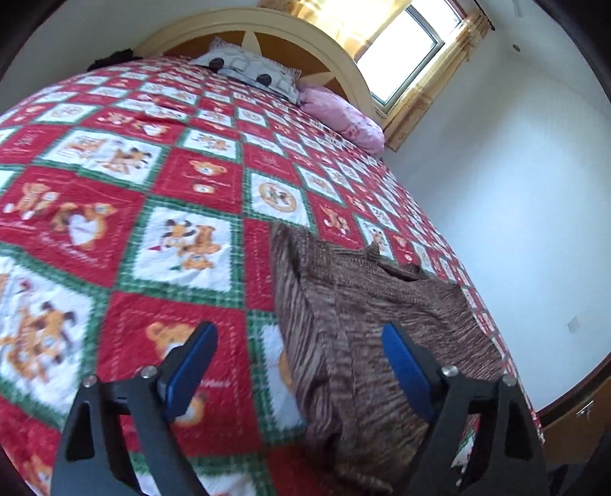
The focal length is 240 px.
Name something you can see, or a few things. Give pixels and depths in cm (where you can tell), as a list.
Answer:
- pink pillow (343, 114): 110.3 cm
- patterned white pillow (248, 70): 88.0 cm
- white wall (515, 210)
- bright window (408, 57)
- brown knitted garment (366, 305): 21.0 cm
- cream headboard (267, 30)

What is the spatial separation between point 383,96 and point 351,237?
6.066 ft

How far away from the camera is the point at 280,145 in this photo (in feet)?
1.461

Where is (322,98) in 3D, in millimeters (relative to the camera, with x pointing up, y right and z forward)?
(900, 138, 1072)

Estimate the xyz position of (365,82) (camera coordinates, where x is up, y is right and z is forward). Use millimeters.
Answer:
(1255, 474, 1250)

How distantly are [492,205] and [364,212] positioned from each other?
5.581ft

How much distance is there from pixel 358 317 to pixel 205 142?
287 mm

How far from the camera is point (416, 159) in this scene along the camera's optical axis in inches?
76.41

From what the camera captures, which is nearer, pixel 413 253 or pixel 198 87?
pixel 413 253

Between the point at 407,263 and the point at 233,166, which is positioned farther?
the point at 407,263

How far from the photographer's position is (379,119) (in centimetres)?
152.1

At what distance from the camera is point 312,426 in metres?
0.109

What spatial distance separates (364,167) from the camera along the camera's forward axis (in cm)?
81.3

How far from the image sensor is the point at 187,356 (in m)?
0.079

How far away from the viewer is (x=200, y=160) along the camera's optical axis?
239mm

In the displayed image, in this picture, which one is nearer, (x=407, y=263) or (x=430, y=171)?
(x=407, y=263)

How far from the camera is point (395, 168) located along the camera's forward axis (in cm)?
197.5

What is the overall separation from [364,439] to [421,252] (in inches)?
17.78
